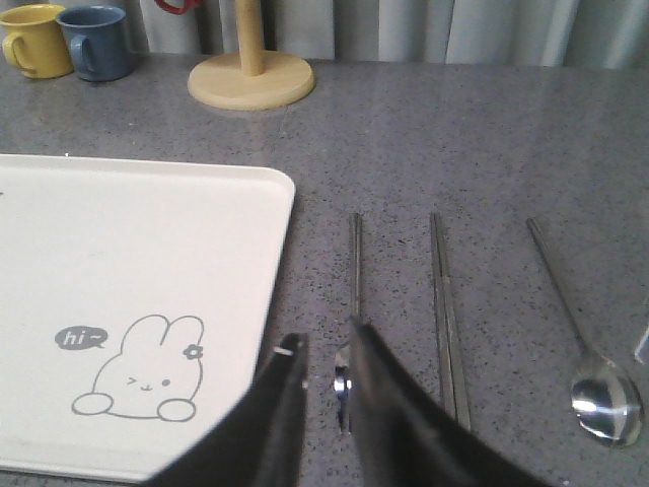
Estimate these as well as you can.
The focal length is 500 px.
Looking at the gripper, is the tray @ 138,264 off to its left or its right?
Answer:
left
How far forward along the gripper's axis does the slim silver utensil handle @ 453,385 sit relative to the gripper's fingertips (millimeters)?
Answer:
around 136 millimeters
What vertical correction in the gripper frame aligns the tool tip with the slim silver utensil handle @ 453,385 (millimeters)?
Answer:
down: 108 millimeters
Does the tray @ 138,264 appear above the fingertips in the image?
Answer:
yes
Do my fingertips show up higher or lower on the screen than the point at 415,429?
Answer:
higher
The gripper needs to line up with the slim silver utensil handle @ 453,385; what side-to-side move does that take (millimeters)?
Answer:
right: 70 millimeters
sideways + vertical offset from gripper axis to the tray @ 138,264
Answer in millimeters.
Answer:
left: 135 millimeters, then down: 76 millimeters
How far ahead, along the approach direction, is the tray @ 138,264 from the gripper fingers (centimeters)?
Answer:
around 22.8 centimeters
